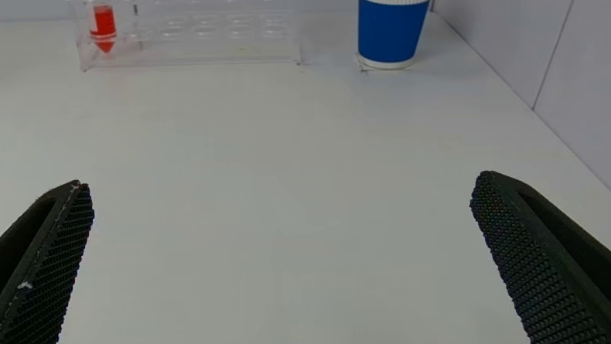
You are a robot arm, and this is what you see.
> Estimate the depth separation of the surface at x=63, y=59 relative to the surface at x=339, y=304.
About 26.9 centimetres.
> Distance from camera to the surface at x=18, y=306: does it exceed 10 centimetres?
Nope
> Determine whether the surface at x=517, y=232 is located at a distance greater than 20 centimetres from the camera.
Nope
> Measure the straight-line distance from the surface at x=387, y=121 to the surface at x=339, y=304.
Approximately 21.7 centimetres.
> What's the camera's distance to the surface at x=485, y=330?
26.9 centimetres.
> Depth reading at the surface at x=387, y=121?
45.3 centimetres or so.
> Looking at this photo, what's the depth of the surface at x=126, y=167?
37.7 centimetres, roughly.
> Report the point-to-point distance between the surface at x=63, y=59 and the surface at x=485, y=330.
I get 50.4 centimetres.
